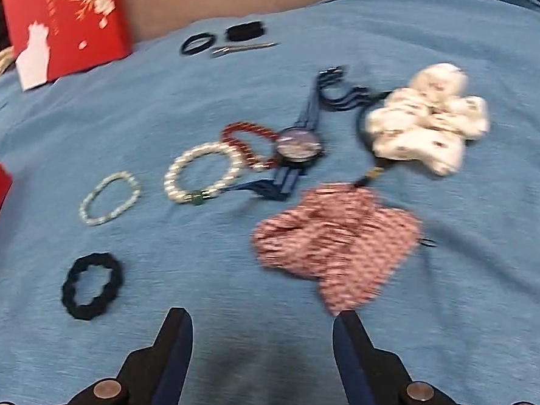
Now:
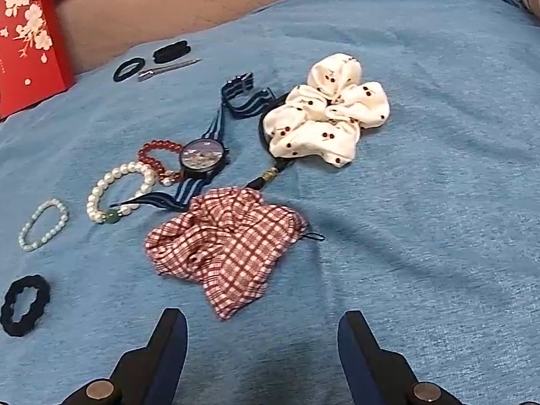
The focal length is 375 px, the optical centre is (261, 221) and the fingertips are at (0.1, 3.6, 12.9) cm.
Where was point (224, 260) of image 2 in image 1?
[349, 260]
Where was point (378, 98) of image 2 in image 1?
[480, 113]
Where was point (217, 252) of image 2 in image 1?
[340, 250]
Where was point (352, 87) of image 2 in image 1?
[456, 98]
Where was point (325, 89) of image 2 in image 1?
[430, 96]
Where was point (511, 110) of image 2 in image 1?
out of view
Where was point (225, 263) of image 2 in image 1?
[349, 262]
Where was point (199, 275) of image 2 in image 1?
[315, 272]
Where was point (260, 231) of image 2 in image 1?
[386, 234]
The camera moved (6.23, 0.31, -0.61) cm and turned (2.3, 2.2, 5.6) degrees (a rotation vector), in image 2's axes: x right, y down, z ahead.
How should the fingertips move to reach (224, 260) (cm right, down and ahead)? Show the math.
Match in image 1: (349, 260)
Lens distortion: small
Corrected for the turn = (349, 260) rotated by (-2.3, -2.2, -5.6) degrees = (338, 267)
Shift in x = 338 - 224 = 114 px
Pixels from centre = 338 - 261 = 77 px
Depth = (focal length * move right - pixels from centre * move ahead) / shift = (375 * 6.23 - 77 * (-0.61)) / 114 = (2336.25 - (-46.97)) / 114 = 2383.22 / 114 = 20.9 cm
Right of the camera = (x - centre x) * depth / focal length = (224 - 261) * 20.9 / 375 = -2.1 cm
Down from the camera = (y - centre y) * depth / focal length = (260 - 221) * 20.9 / 375 = 2.2 cm
From the fingertips = (right, down, depth) - fingertips = (-2.1, 2.2, 20.9) - (0.1, 3.6, 12.9) = (-2.2, -1.4, 8.0) cm
Would the fingertips close on that exact spot? no
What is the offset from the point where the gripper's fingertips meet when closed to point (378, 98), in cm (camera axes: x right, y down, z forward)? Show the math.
Match in image 1: (480, 113)
Lens distortion: too large to triangulate
Depth ≈ 25.8 cm
Right of the camera ≈ 8.7 cm
Down from the camera ≈ -9.2 cm
From the fingertips = (right, down, depth) - fingertips = (8.7, -9.2, 25.8) - (0.1, 3.6, 12.9) = (8.6, -12.8, 12.9) cm
Would the fingertips close on that exact spot? no
